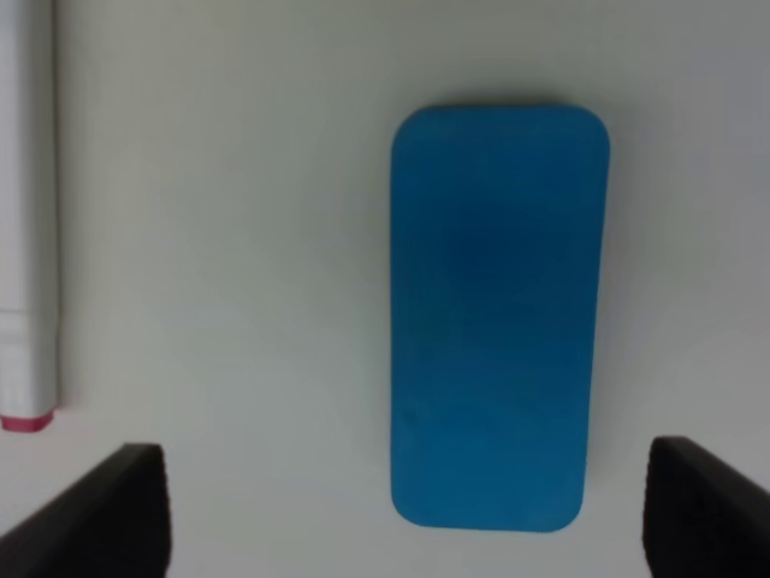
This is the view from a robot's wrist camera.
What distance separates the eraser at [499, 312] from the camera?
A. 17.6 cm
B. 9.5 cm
A
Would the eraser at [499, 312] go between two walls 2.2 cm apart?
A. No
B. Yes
A
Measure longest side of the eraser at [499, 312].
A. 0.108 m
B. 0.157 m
A
